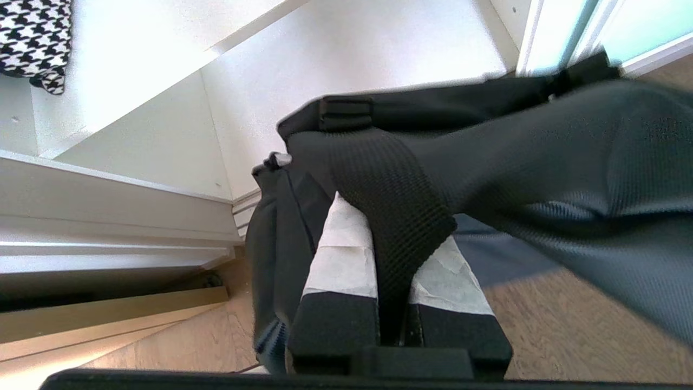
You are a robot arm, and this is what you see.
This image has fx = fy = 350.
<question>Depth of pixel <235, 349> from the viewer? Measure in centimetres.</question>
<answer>90.7 centimetres</answer>
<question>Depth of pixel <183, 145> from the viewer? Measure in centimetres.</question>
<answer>82.5 centimetres</answer>
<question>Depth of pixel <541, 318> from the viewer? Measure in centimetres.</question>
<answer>71.3 centimetres</answer>
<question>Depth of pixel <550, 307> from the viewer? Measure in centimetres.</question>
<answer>70.8 centimetres</answer>
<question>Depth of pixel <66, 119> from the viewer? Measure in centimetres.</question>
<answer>49.1 centimetres</answer>
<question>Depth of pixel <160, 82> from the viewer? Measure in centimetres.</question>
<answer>44.9 centimetres</answer>
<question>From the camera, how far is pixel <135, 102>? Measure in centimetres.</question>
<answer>45.6 centimetres</answer>
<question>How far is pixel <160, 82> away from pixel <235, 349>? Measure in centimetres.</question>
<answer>71.8 centimetres</answer>
